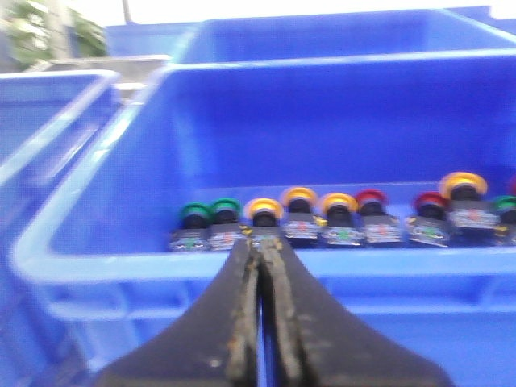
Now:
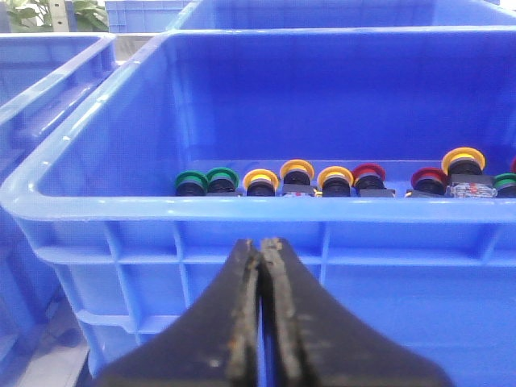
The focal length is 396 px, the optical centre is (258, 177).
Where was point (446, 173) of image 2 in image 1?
[447, 198]
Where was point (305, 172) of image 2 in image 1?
[307, 200]
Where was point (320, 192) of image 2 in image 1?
[324, 220]
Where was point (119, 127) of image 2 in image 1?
[125, 171]
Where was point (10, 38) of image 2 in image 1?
[13, 78]
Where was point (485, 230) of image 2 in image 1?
[482, 277]
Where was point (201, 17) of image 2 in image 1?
[200, 46]
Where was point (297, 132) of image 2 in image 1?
[297, 159]
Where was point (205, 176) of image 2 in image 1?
[210, 207]
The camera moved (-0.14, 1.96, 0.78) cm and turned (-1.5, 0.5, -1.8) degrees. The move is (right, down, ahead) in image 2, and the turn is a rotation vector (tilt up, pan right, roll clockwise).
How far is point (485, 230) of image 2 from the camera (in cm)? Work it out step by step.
In image 1: (482, 277)
Lens distortion: small
Corrected for the turn = (482, 277) rotated by (1.5, -0.5, 1.8) degrees = (473, 272)
Disparity in y = 272 - 230 = 42 px
Pixels from centre = 272 - 177 = 95 px
Depth = (focal length * move down - pixels from centre * move ahead) / disparity = (396 * 1.96 - 95 * 0.78) / 42 = (776.16 - 74.1) / 42 = 702.06 / 42 = 16.7 cm
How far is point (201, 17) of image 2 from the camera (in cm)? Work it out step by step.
In image 1: (200, 46)
Lens distortion: small
Corrected for the turn = (200, 46) rotated by (1.5, -0.5, 1.8) degrees = (200, 32)
Disparity in y = 32 - 17 = 15 px
Pixels from centre = 32 - 177 = -145 px
Depth = (focal length * move down - pixels from centre * move ahead) / disparity = (396 * 1.96 - (-145) * 0.78) / 15 = (776.16 - (-113.1)) / 15 = 889.26 / 15 = 59.3 cm
